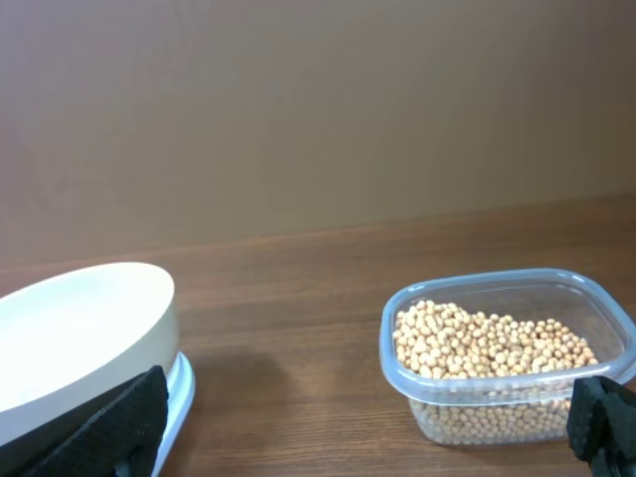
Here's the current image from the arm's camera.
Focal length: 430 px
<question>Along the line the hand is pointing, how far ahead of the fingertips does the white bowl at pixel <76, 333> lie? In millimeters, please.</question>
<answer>225 mm</answer>
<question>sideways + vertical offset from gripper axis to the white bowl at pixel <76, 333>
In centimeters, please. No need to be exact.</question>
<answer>Left 26 cm / down 16 cm</answer>
